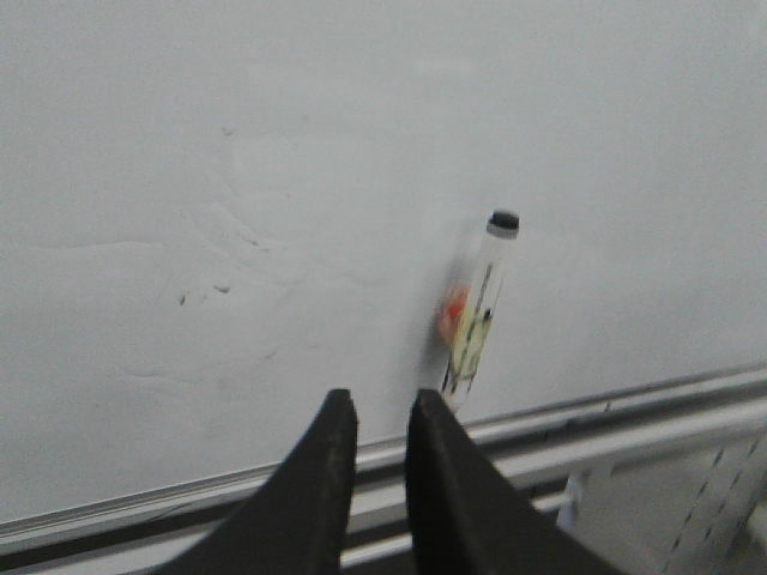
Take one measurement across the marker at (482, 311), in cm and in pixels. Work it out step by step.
True span ≈ 1.5 cm
Edge pixels: (464, 306), (493, 314)
Apparent span = √((493 - 464)² + (314 - 306)²) = 30 px
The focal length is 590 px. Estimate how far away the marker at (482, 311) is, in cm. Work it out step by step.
Depth = focal length × true span / apparent span = 590 × 1.5 / 30 = 29.5 cm
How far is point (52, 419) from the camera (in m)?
0.266
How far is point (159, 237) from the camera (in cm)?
24.1
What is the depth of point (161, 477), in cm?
30.3
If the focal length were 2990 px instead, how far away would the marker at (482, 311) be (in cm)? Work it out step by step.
Depth = focal length × true span / apparent span = 2990 × 1.5 / 30 = 149.5 cm
